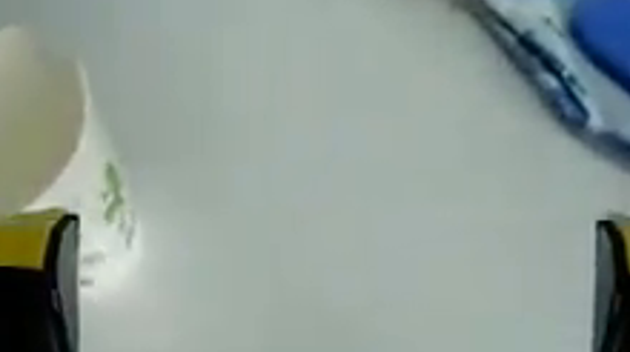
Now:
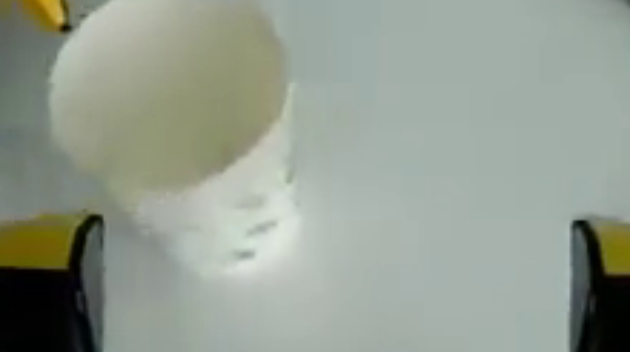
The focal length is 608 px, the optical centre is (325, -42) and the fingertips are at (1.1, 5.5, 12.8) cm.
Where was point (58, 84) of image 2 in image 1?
out of view
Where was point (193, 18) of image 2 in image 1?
[11, 71]
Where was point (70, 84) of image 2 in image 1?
out of view
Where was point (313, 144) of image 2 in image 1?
[151, 171]
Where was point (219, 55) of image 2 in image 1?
[29, 105]
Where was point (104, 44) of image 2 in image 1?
out of view
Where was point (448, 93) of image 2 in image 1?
[278, 112]
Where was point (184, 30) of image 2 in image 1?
[2, 82]
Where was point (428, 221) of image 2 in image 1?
[259, 240]
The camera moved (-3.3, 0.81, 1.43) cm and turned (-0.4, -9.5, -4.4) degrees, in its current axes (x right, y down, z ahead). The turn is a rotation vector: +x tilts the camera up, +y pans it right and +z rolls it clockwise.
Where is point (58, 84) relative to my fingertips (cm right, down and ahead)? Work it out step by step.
Match in image 1: out of view, so can't triangulate
Depth ≈ 15.3 cm
Right of the camera ≈ -7.4 cm
Down from the camera ≈ 3.5 cm
Offset = (right, down, depth) − fingertips = (-7.4, 3.5, 15.3) − (1.1, 5.5, 12.8) = (-8.5, -2.0, 2.5) cm
Is that point where the fingertips would close? no
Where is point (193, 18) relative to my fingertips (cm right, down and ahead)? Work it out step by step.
Match in image 1: (11, 71)
Lens distortion: too large to triangulate
Depth ≈ 17.4 cm
Right of the camera = (x − centre x) × depth / focal length = (193 − 325) × 17.4 / 608 = -3.8 cm
Down from the camera = (y − centre y) × depth / focal length = (18 − (-42)) × 17.4 / 608 = 1.7 cm
Offset = (right, down, depth) − fingertips = (-3.8, 1.7, 17.4) − (1.1, 5.5, 12.8) = (-4.9, -3.8, 4.6) cm
Is that point where the fingertips would close? no
